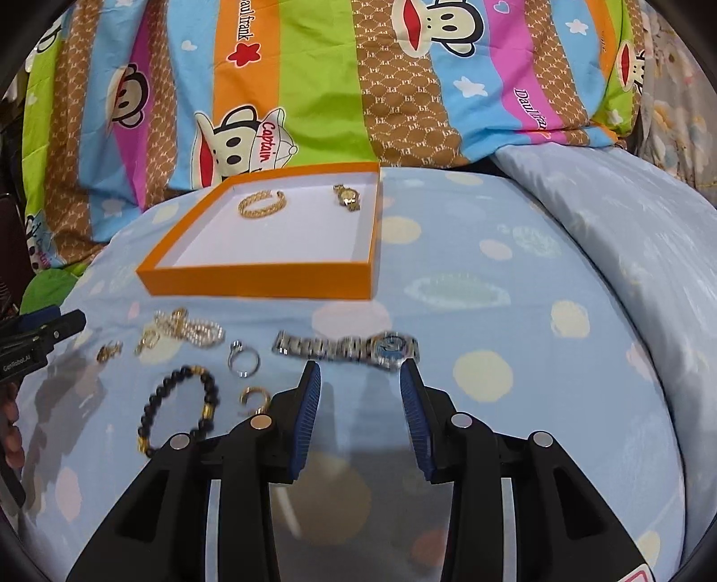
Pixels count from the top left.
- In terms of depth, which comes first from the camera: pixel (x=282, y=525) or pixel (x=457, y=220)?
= pixel (x=282, y=525)
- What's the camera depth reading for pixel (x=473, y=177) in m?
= 0.336
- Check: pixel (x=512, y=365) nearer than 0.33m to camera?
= Yes
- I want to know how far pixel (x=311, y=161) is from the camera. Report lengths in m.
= 0.421
